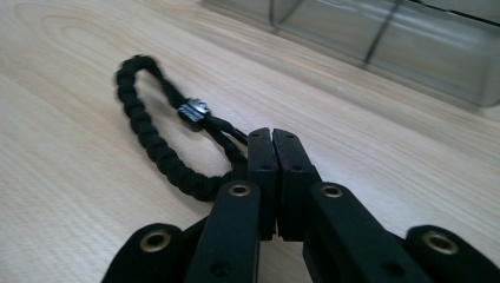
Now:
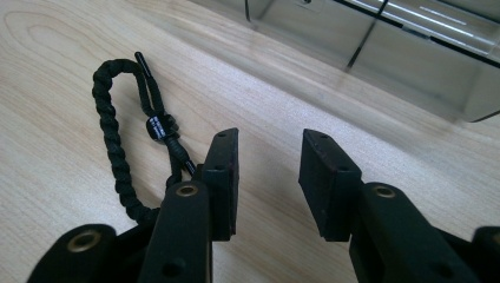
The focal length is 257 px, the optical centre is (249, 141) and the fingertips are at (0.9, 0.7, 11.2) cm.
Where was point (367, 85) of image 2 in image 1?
[384, 80]
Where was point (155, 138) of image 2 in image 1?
[189, 121]
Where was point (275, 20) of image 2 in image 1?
[296, 23]
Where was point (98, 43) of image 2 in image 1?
[127, 40]
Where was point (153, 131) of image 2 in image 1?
[186, 116]
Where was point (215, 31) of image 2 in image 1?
[237, 34]
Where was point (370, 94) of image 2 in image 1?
[389, 88]
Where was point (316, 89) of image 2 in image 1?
[335, 81]
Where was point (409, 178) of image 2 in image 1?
[438, 161]
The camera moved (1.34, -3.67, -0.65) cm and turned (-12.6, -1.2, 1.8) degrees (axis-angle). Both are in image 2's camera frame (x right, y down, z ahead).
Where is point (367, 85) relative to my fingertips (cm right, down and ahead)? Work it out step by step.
In image 1: (384, 80)
Lens distortion: small
With the camera's turn undone = (384, 80) rotated by (12.6, 1.2, -1.8) degrees = (400, 10)
Parallax in y = 10 − 85 = -75 px
Pixels from centre = 10 − 141 = -131 px
Depth = (focal length × move down − pixels from centre × move ahead) / parallax = (257 × (-3.67) − (-131) × (-0.65)) / (-75) = (-943.19 − 85.15) / (-75) = -1028.34 / (-75) = 13.7 cm
Right of the camera = (x − centre x) × depth / focal length = (367 − 249) × 13.7 / 257 = 6.3 cm
Down from the camera = (y − centre y) × depth / focal length = (85 − 141) × 13.7 / 257 = -3.0 cm
From the fingertips = (right, down, depth) − fingertips = (6.3, -3.0, 13.7) − (0.9, 0.7, 11.2) = (5.4, -3.7, 2.5) cm
Between the fingers? no
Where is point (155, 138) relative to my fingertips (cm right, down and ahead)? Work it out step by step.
In image 1: (189, 121)
Lens distortion: small
With the camera's turn undone = (189, 121) rotated by (12.6, 1.2, -1.8) degrees = (191, 64)
Parallax in y = 64 − 138 = -74 px
Pixels from centre = 64 − 141 = -77 px
Depth = (focal length × move down − pixels from centre × move ahead) / parallax = (257 × (-3.67) − (-77) × (-0.65)) / (-74) = (-943.19 − 50.05) / (-74) = -993.24 / (-74) = 13.4 cm
Right of the camera = (x − centre x) × depth / focal length = (155 − 249) × 13.4 / 257 = -4.9 cm
Down from the camera = (y − centre y) × depth / focal length = (138 − 141) × 13.4 / 257 = -0.2 cm
From the fingertips = (right, down, depth) − fingertips = (-4.9, -0.2, 13.4) − (0.9, 0.7, 11.2) = (-5.8, -0.9, 2.2) cm
Between the fingers? no
